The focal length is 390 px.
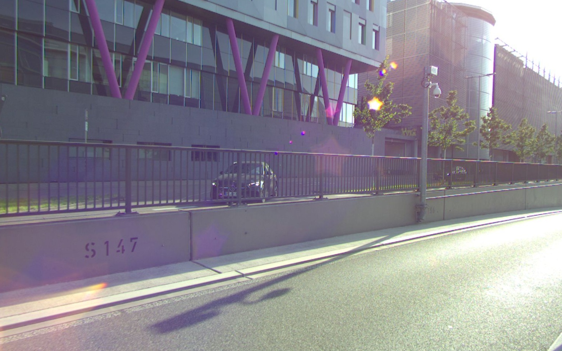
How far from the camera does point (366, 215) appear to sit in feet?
32.4

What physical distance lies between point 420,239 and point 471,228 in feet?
10.1

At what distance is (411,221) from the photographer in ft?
38.2

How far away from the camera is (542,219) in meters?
14.6

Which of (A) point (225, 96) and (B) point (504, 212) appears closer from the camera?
(B) point (504, 212)

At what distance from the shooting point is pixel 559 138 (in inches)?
2317

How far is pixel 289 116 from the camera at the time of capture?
119ft

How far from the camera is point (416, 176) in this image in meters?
12.3

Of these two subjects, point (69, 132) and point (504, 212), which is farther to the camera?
point (69, 132)

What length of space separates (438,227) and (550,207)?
14.7 m

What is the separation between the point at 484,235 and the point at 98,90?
71.0 ft

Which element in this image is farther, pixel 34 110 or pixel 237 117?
pixel 237 117

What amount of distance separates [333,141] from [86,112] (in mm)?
24691

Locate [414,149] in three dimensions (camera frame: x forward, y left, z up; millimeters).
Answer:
(52521, -17343, 3294)

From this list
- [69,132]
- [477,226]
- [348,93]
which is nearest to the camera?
[477,226]

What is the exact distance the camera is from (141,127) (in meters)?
23.6

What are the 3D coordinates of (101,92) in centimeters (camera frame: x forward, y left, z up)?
(2296, 1119, 494)

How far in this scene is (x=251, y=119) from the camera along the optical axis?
1189 inches

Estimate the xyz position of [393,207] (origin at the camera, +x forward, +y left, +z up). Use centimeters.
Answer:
(1085, -303, -84)

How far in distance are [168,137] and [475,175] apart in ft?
58.1

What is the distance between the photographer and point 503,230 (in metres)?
11.2

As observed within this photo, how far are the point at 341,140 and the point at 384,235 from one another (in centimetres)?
3019

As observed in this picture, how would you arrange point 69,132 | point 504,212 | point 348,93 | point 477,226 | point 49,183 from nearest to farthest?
point 477,226 < point 504,212 < point 49,183 < point 69,132 < point 348,93
